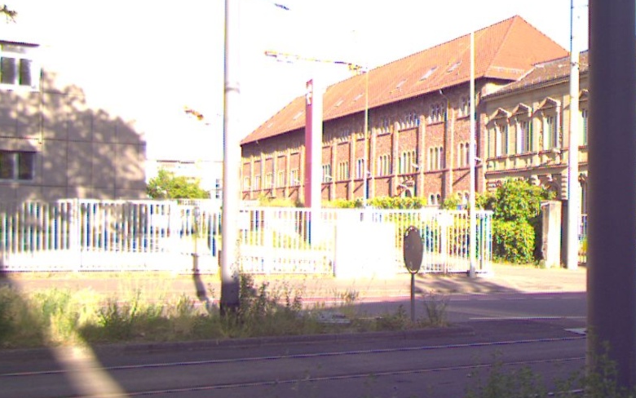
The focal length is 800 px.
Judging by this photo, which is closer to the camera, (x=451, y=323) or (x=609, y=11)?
(x=609, y=11)

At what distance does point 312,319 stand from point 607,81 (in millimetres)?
7740

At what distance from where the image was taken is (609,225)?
3.77 metres

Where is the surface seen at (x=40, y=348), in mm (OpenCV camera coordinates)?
(-3006, 1591, 9332)

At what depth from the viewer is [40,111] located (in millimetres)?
43585

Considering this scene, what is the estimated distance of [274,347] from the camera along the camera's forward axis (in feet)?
32.2

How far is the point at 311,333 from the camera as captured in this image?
34.2 ft

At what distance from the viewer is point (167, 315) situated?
10.9 m

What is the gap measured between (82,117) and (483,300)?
108 ft

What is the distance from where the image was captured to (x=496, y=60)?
185 feet

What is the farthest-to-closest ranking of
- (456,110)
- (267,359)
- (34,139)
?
(456,110), (34,139), (267,359)

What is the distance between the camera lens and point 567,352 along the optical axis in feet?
30.7

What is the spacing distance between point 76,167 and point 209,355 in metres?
36.6

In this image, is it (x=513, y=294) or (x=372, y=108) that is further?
(x=372, y=108)

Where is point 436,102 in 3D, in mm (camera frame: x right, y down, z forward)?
(9372, -7203, 61997)

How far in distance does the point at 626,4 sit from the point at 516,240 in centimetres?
2727

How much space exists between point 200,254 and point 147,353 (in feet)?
45.5

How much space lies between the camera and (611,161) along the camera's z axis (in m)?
3.74

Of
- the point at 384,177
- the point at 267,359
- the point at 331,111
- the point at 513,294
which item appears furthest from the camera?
the point at 331,111

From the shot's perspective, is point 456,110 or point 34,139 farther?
point 456,110

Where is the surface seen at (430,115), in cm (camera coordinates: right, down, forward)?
(898, -634, 6277)

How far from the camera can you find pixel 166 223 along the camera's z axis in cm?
2257

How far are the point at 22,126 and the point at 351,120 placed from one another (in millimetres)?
38194
